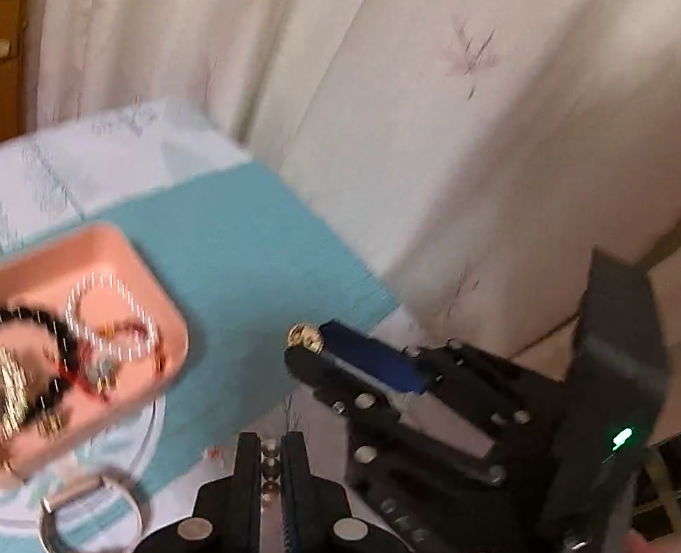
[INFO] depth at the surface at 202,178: 0.419 m
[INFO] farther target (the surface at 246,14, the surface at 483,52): the surface at 246,14
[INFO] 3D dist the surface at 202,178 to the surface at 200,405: 0.244 m
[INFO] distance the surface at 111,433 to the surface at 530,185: 0.366 m
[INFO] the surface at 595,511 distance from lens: 0.099 m
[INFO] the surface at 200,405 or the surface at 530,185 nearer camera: the surface at 200,405
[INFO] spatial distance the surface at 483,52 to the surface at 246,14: 0.257 m
